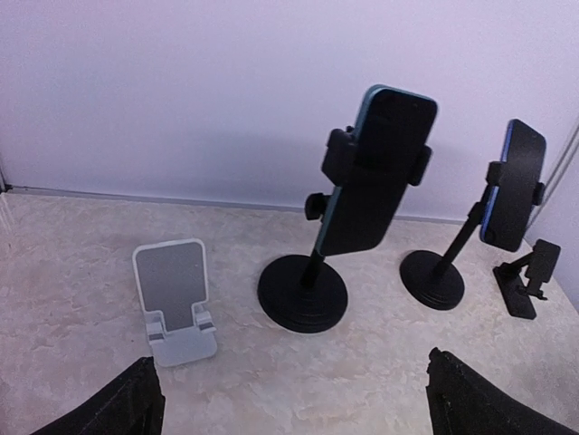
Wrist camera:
[request] Between point [99, 384] and point [284, 403], what's the distance? Answer in centimeters. Roughly is fine. Reply in plain English.
[reply] Around 18 cm, point to point.
[request] Tell me how far into the scene point [260, 227] sits, measured from the camera. Answer in centimeters. Roughly is fine. Reply in plain English.
[reply] Maybe 47 cm.
[request] For point [136, 53] and point [161, 354], whose distance to the camera is larger? Reply in plain English.
[reply] My answer is point [136, 53].
[request] Work out how far point [262, 353] is from the camera's viewpoint. Answer in centimeters. Roughly is fine. Reply in plain English.
[reply] 32 cm, roughly.
[request] Please tell me the depth of point [284, 403] as seen from the camera. Answer in centimeters. Roughly is fine. Reply in plain English.
[reply] About 28 cm.
